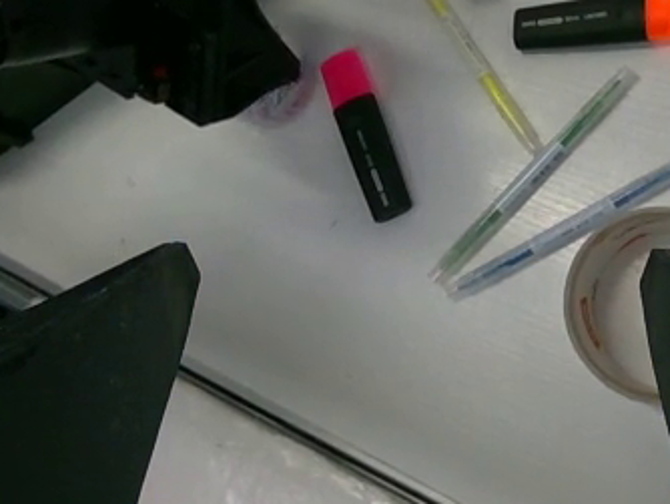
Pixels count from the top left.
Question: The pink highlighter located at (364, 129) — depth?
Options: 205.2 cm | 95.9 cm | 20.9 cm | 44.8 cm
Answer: 44.8 cm

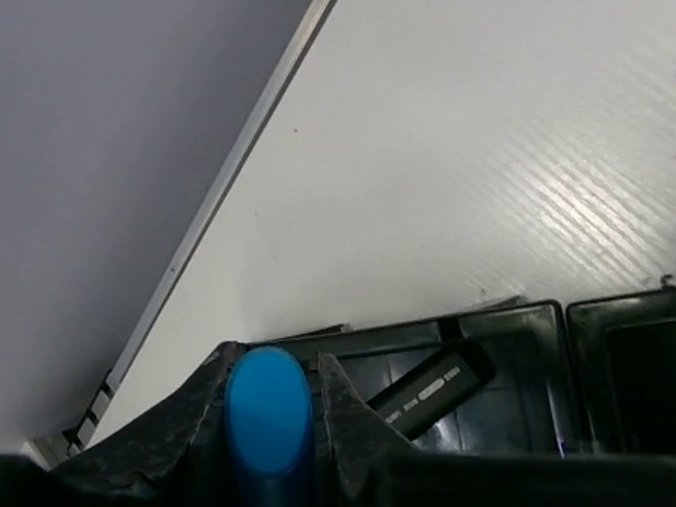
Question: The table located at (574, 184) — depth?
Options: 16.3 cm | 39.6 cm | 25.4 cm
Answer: 25.4 cm

